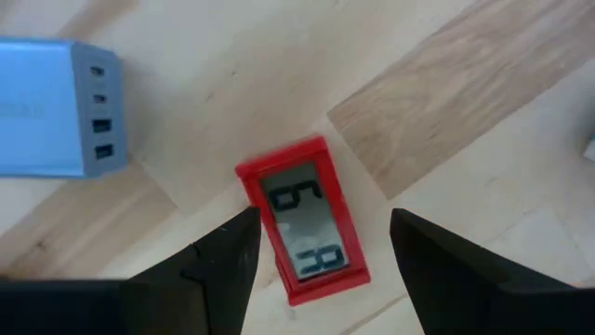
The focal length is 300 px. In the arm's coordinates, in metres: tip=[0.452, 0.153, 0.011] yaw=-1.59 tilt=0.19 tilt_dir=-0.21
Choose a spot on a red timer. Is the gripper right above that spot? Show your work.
Red timer: pixel (307, 226)
Going straight down, the gripper lands at: (325, 215)
Gap right in the image ≈ -0.007 m
Gap up in the image ≈ -0.004 m
Image right, in the arm's axes = (cos(yaw), sin(yaw)) = (cos(-1.59), sin(-1.59)) = (-0.019, -1.000)
Image up, in the arm's axes = (-sin(yaw), cos(yaw)) = (1.000, -0.019)
Move = gap right × image right + gap up × image up = -0.007 × (-0.019, -1.000) + (-0.004) × (1.000, -0.019) = (-0.004, 0.007) m
Target = tip + move = (0.452, 0.153) + (-0.004, 0.007) = (0.448, 0.160) m
Length of the move = √((-0.004)² + 0.007²) = 0.008 m
Lined up (within 0.02 m)? 0.008 < 0.02, so yes
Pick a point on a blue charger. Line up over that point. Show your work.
Blue charger: pixel (51, 110)
Going straight down, the gripper lands at: (325, 215)
Gap right in the image ≈ -0.087 m
Gap up in the image ≈ 0.039 m
Image right, in the arm's axes = (cos(yaw), sin(yaw)) = (cos(-1.59), sin(-1.59)) = (-0.019, -1.000)
Image up, in the arm's axes = (-sin(yaw), cos(yaw)) = (1.000, -0.019)
Move = gap right × image right + gap up × image up = -0.087 × (-0.019, -1.000) + 0.039 × (1.000, -0.019) = (0.041, 0.086) m
Target = tip + move = (0.452, 0.153) + (0.041, 0.086) = (0.493, 0.239) m
Length of the move = √(0.041² + 0.086²) = 0.095 m
Already lined up (within 0.02 m)? 0.095 ≥ 0.02, so no
